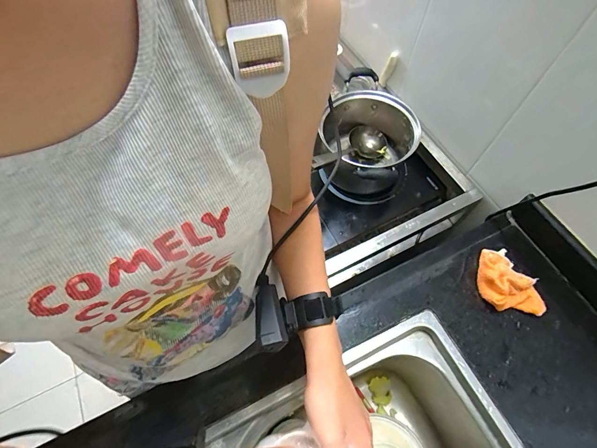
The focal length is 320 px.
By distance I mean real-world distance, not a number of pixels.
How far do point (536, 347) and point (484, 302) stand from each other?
96 millimetres

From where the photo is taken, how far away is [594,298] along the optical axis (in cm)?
50.0

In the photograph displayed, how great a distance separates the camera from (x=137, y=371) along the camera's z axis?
378 millimetres

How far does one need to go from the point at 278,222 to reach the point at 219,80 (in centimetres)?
23.9

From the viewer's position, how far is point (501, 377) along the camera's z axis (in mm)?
471

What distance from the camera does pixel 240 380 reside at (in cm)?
47.6

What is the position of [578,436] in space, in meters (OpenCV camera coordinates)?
(0.376, 0.285, 0.435)

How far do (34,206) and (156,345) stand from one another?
18.8 cm

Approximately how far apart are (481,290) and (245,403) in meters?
0.398

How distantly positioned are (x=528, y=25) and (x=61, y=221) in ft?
1.900

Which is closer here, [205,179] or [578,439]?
[205,179]

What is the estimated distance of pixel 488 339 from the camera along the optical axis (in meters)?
0.488

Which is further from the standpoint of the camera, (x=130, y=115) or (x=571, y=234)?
(x=571, y=234)

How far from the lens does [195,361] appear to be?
1.296ft

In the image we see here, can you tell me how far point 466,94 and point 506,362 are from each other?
1.522 feet

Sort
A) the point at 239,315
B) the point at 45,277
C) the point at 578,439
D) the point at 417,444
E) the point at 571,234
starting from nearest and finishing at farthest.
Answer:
the point at 45,277 → the point at 239,315 → the point at 578,439 → the point at 571,234 → the point at 417,444

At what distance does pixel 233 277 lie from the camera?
1.096ft

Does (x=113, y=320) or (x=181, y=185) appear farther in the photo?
(x=113, y=320)

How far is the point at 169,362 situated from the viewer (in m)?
0.351

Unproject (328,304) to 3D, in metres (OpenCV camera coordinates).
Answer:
(0.033, 0.089, 0.357)

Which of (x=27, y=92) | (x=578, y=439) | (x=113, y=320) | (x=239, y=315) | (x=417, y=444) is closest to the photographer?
(x=27, y=92)

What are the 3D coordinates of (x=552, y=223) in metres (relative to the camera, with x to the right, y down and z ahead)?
(0.410, -0.001, 0.524)

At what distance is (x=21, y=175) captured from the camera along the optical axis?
0.170m
